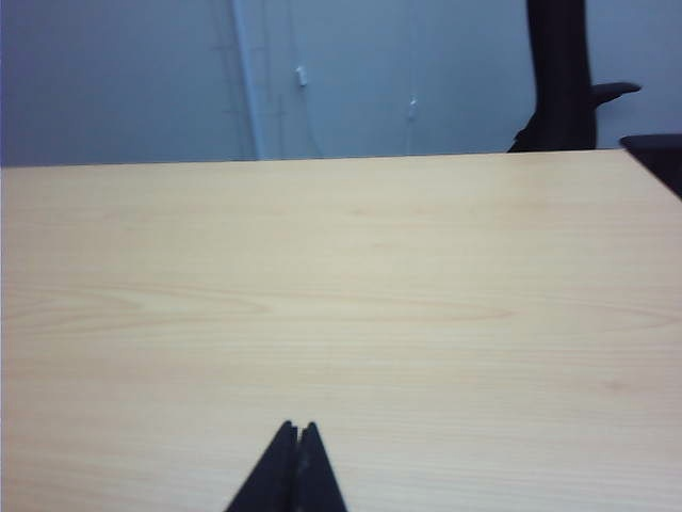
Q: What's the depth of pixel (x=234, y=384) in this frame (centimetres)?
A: 33.4 centimetres.
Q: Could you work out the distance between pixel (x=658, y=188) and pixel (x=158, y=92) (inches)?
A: 80.4 inches.
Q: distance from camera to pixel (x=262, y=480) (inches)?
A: 3.2 inches.
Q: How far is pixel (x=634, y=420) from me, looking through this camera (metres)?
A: 0.286 metres.
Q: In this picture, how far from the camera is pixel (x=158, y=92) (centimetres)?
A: 211.4 centimetres.
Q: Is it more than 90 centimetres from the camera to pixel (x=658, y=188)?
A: No.
